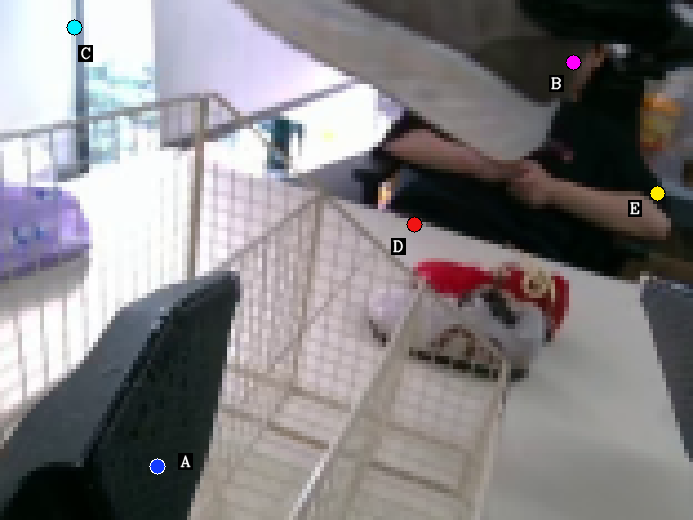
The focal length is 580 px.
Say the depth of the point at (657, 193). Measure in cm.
Somewhere near 116.4 cm.
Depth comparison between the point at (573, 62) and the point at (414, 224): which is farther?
The point at (414, 224) is more distant.
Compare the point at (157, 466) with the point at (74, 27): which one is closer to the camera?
Should be the point at (157, 466).
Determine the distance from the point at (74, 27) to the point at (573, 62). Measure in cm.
Straight line: 98.1 cm.
